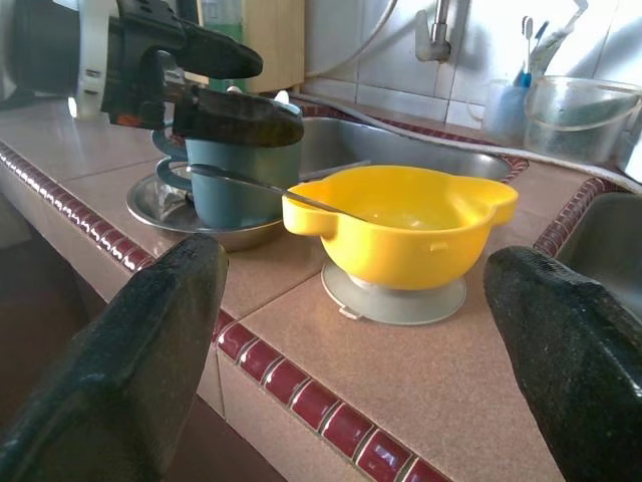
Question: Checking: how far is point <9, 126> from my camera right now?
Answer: approx. 57.1 centimeters

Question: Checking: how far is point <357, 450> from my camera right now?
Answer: approx. 17.2 centimeters

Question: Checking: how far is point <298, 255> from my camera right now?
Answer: approx. 29.7 centimeters

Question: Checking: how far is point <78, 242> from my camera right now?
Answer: approx. 34.6 centimeters

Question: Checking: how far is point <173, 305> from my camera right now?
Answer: approx. 6.7 centimeters

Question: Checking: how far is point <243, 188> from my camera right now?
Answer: approx. 26.9 centimeters

